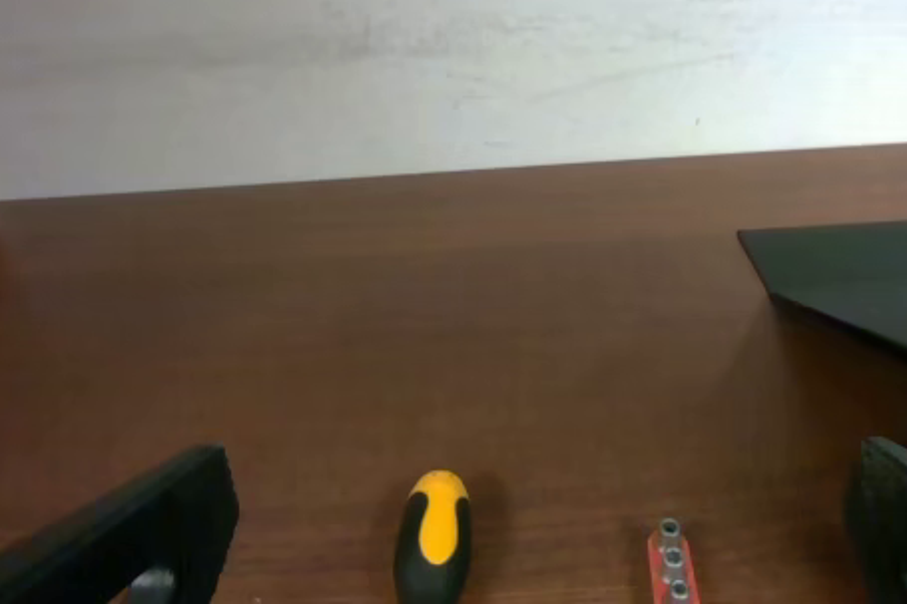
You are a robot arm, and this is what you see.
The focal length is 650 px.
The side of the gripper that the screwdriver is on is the left.
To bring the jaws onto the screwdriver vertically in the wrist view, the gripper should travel 0.14m down.
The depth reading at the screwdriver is 0.24m.
